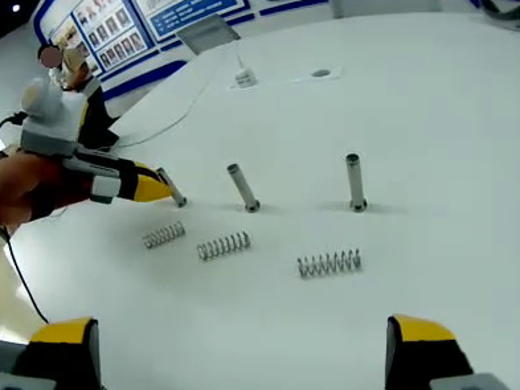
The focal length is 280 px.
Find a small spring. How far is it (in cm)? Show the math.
Position in the image: (230, 243)
Edge pixels: (199, 253), (249, 238)
Size in pixels = √((249 − 199)² + (253 − 238)²) = 52 px
True size ≈ 5.3 cm
Distance from the camera = focal length × true size / size in pixels = 280 × 5.3 / 52 = 28.5 cm
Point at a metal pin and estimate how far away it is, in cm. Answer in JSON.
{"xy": [252, 204], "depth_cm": 29.5}
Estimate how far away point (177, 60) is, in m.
2.711
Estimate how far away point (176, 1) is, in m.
2.160
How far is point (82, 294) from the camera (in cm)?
30.2
